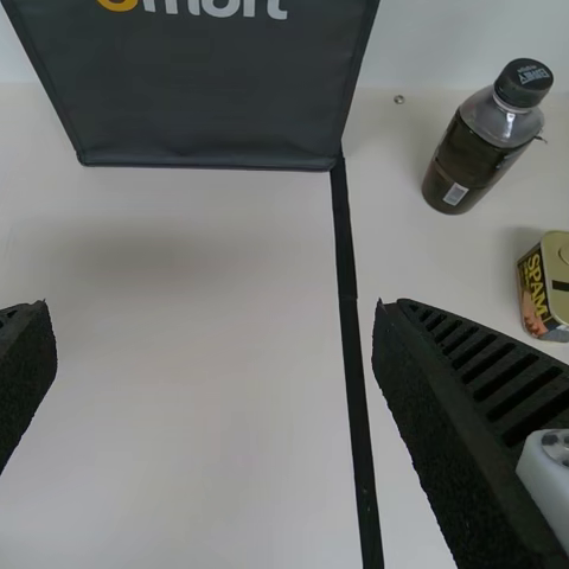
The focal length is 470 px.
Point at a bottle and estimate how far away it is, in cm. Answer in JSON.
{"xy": [496, 125], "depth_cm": 41.1}
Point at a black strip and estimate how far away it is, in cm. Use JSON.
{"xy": [339, 192], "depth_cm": 52.8}
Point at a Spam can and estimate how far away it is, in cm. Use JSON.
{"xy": [561, 277], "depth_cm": 43.5}
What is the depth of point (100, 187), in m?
0.526
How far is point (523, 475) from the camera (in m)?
0.063
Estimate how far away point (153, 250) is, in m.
0.493
